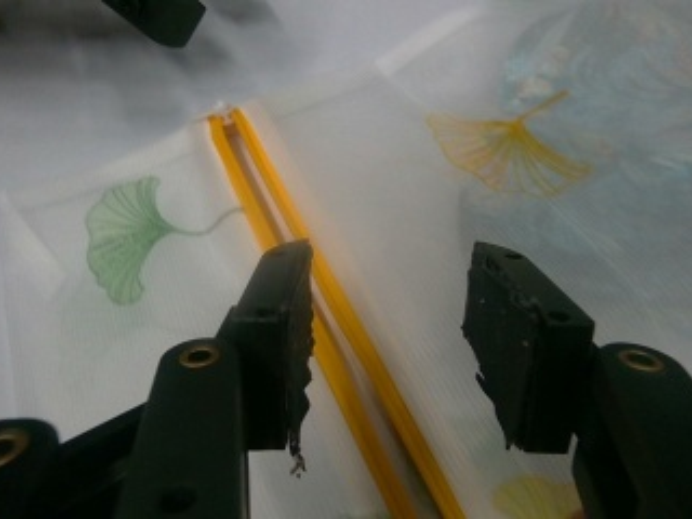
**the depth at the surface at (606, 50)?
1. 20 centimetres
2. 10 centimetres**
1. 20 centimetres

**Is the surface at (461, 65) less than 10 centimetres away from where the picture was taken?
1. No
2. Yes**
1. No

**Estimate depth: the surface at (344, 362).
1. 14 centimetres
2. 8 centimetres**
1. 14 centimetres

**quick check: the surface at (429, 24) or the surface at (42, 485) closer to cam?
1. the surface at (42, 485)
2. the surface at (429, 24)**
1. the surface at (42, 485)

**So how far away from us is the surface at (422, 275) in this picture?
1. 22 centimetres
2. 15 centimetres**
2. 15 centimetres

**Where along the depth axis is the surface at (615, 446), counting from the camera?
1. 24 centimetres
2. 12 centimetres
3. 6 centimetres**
3. 6 centimetres

